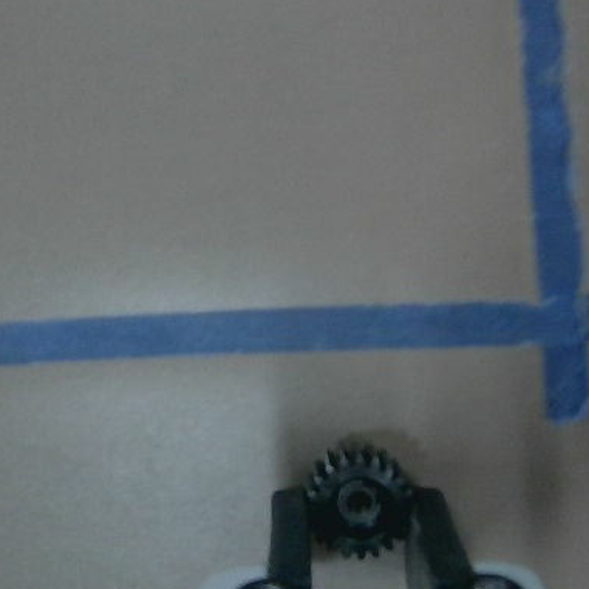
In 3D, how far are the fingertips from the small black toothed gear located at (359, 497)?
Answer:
My estimate: 1.2cm.
